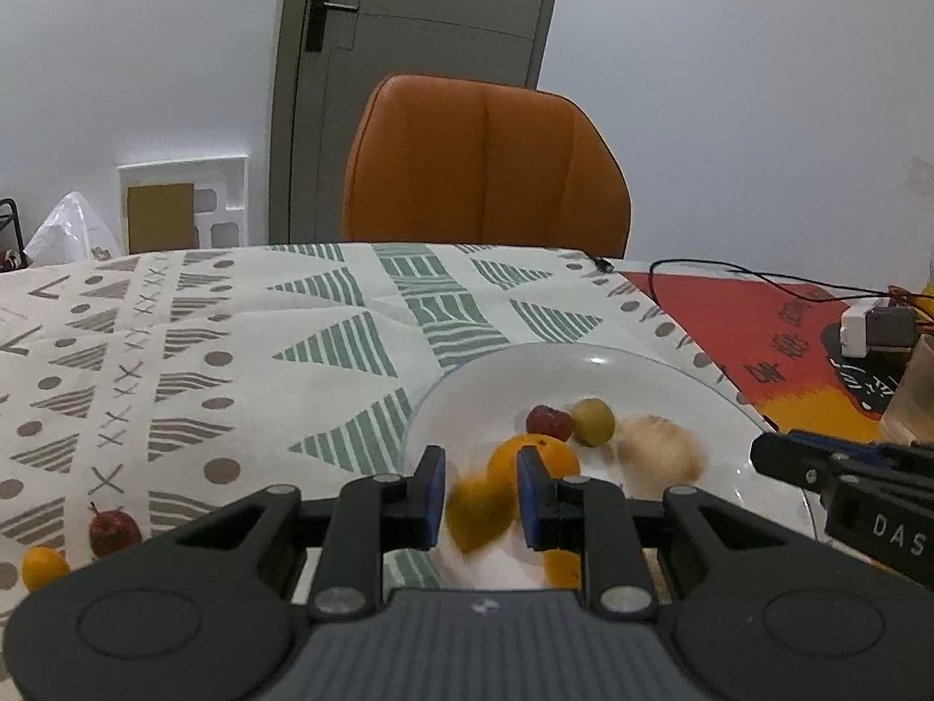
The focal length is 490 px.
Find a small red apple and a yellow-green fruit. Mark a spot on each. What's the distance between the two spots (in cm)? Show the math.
Small red apple: pixel (549, 420), depth ~ 25.2 cm
Yellow-green fruit: pixel (594, 420), depth ~ 26.3 cm
Difference across the image ~ 2.7 cm
Depth difference = 26.3 - 25.2 = 1.1 cm
Straight-line distance = sqrt(difference across the image**2 + depth difference**2) = sqrt(2.7**2 + 1.1**2) = 2.9 cm
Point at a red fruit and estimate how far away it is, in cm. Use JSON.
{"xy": [113, 530], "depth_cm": 14.9}
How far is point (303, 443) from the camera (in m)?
0.236
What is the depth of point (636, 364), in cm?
29.3
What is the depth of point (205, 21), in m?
1.081
